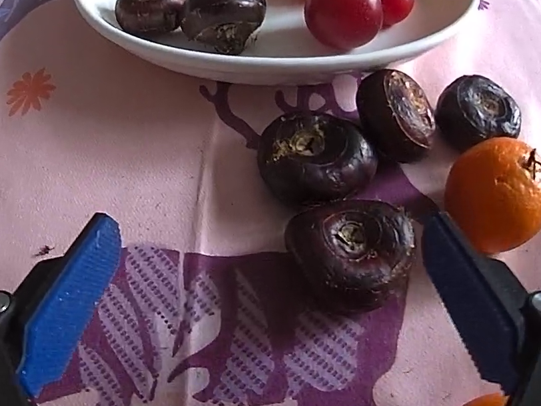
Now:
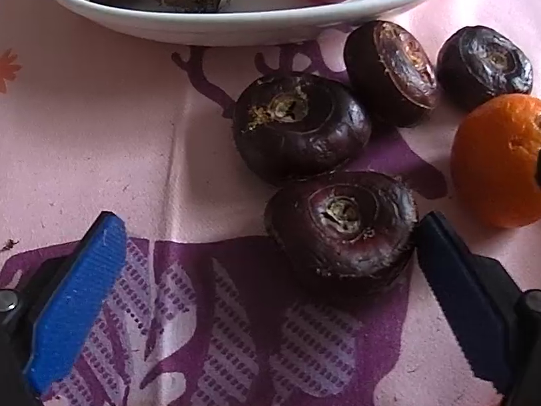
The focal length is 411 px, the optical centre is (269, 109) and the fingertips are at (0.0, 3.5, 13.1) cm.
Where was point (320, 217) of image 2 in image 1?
[332, 238]
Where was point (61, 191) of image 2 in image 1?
[96, 205]
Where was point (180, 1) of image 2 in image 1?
[211, 40]
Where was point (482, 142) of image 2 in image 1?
[472, 178]
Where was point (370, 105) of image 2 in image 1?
[377, 143]
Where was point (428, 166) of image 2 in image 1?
[425, 198]
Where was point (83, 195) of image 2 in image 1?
[117, 209]
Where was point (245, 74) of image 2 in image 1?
[266, 109]
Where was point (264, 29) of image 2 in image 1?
[286, 73]
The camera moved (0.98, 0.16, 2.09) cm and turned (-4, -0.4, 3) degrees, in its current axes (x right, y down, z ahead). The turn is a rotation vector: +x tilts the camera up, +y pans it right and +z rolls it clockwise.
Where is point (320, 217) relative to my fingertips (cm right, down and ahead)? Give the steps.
In image 1: (332, 238)
Lens distortion: too large to triangulate
Depth ≈ 11.1 cm
Right of the camera = (x - centre x) · depth / focal length = (320 - 269) · 11.1 / 411 = 1.4 cm
Down from the camera = (y - centre y) · depth / focal length = (217 - 109) · 11.1 / 411 = 2.9 cm
From the fingertips = (right, down, depth) - fingertips = (1.4, 2.9, 11.1) - (0.0, 3.5, 13.1) = (1.4, -0.6, -2.0) cm
Would the fingertips close on that exact spot? yes
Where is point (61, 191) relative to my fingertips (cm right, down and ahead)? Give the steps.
In image 1: (96, 205)
Lens distortion: too large to triangulate
Depth ≈ 13.7 cm
Right of the camera ≈ -7.8 cm
Down from the camera ≈ 3.1 cm
From the fingertips = (right, down, depth) - fingertips = (-7.8, 3.1, 13.7) - (0.0, 3.5, 13.1) = (-7.8, -0.4, 0.6) cm
Would the fingertips close on that exact spot? no
